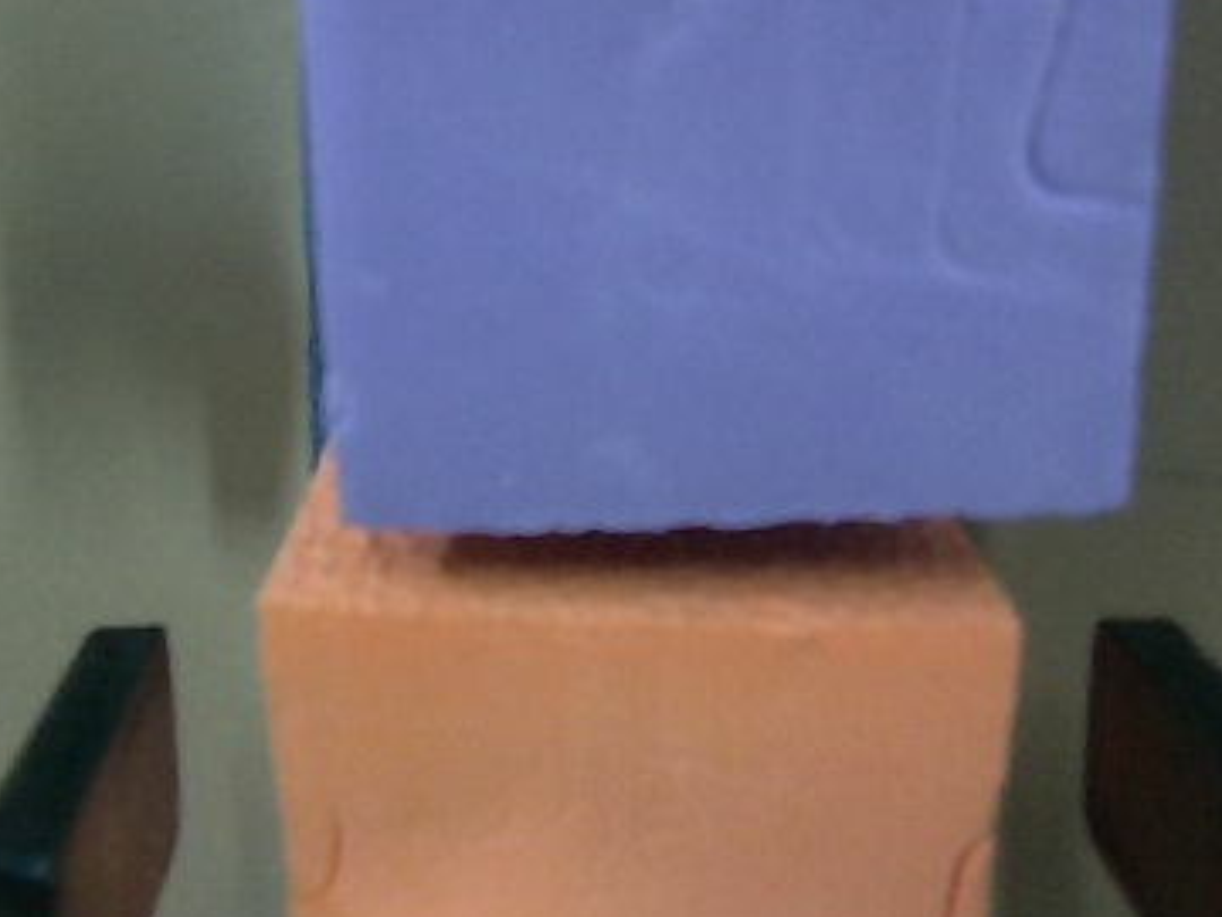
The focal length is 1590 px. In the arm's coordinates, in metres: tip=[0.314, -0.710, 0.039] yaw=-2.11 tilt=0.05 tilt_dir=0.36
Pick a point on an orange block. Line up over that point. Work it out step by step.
Orange block: pixel (643, 830)
Going straight down, the gripper lands at: (630, 665)
Gap right in the image ≈ 0.000 m
Gap up in the image ≈ 0.001 m
Image right, in the arm's axes = (cos(yaw), sin(yaw)) = (cos(-2.11), sin(-2.11)) = (-0.513, -0.858)
Image up, in the arm's axes = (-sin(yaw), cos(yaw)) = (0.858, -0.513)
Move = gap right × image right + gap up × image up = 0.000 × (-0.513, -0.858) + 0.001 × (0.858, -0.513) = (0.001, -0.001) m
Goal = tip + move = (0.314, -0.710) + (0.001, -0.001) = (0.315, -0.711) m
Distance to move = √(0.001² + (-0.001)²) = 0.001 m
Lined up already (within 0.02 m)? 0.001 < 0.02, so yes
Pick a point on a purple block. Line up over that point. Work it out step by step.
Purple block: pixel (745, 83)
Going straight down, the gripper lands at: (630, 665)
Gap right in the image ≈ 0.008 m
Gap up in the image ≈ 0.061 m
Image right, in the arm's axes = (cos(yaw), sin(yaw)) = (cos(-2.11), sin(-2.11)) = (-0.513, -0.858)
Image up, in the arm's axes = (-sin(yaw), cos(yaw)) = (0.858, -0.513)
Move = gap right × image right + gap up × image up = 0.008 × (-0.513, -0.858) + 0.061 × (0.858, -0.513) = (0.048, -0.038) m
Goal = tip + move = (0.314, -0.710) + (0.048, -0.038) = (0.362, -0.748) m
Distance to move = √(0.048² + (-0.038)²) = 0.061 m
Lined up already (within 0.02 m)? 0.061 ≥ 0.02, so no
